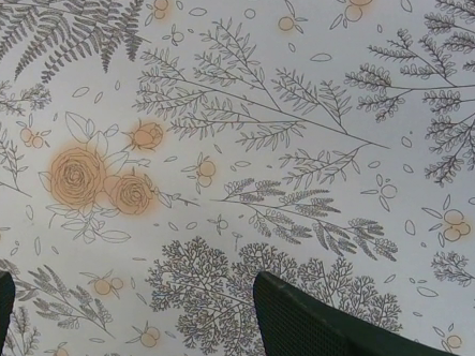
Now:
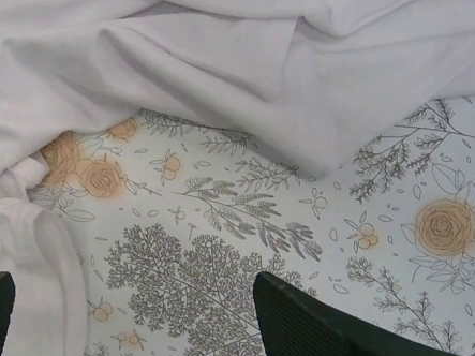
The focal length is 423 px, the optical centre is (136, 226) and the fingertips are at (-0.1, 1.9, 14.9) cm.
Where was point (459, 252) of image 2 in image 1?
out of view
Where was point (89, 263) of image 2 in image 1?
[129, 286]
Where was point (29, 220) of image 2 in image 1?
[62, 247]
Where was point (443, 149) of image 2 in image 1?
out of view
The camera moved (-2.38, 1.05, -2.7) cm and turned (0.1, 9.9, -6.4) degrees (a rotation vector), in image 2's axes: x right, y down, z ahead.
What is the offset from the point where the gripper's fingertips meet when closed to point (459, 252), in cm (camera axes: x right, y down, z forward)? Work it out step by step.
Match in image 1: out of view, so can't triangulate
Estimated depth ≈ 28.7 cm
Right of the camera ≈ 22.3 cm
Down from the camera ≈ 1.8 cm
From the fingertips = (right, down, depth) - fingertips = (22.3, 1.8, 28.7) - (-0.1, 1.9, 14.9) = (22.4, -0.1, 13.8) cm
Would closing now pinch that exact spot? no
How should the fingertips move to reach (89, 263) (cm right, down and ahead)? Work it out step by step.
Match in image 1: (129, 286)
Lens distortion: small
With the camera's turn undone = (129, 286) rotated by (-0.1, -9.9, 6.4) degrees = (48, 283)
Shift in x = 48 - 89 = -41 px
Pixels from centre = 48 - 136 = -88 px
Depth = (focal length * move right - pixels from centre * move ahead) / shift = (423 * (-2.38) - (-88) * (-2.7)) / (-41) = (-1006.74 - 237.6) / (-41) = -1244.34 / (-41) = 30.3 cm
Right of the camera = (x - centre x) * depth / focal length = (89 - 136) * 30.3 / 423 = -3.4 cm
Down from the camera = (y - centre y) * depth / focal length = (263 - 226) * 30.3 / 423 = 2.7 cm
From the fingertips = (right, down, depth) - fingertips = (-3.4, 2.7, 30.3) - (-0.1, 1.9, 14.9) = (-3.3, 0.8, 15.4) cm
Would closing now pinch that exact spot? no
